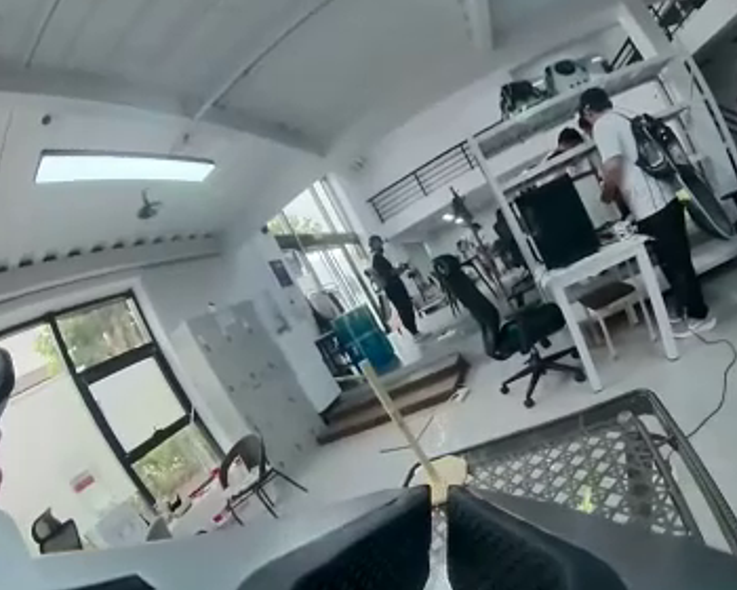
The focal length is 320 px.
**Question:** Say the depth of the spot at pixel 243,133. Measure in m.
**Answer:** 2.4

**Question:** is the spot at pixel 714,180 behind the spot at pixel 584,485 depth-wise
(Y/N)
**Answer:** Y.

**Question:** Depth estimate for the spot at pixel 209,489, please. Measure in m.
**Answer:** 2.5

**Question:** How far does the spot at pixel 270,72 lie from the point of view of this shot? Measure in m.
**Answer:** 2.1

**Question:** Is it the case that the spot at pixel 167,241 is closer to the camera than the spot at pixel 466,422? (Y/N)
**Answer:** N.

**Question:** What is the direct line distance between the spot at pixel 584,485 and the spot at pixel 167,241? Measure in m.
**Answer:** 4.3

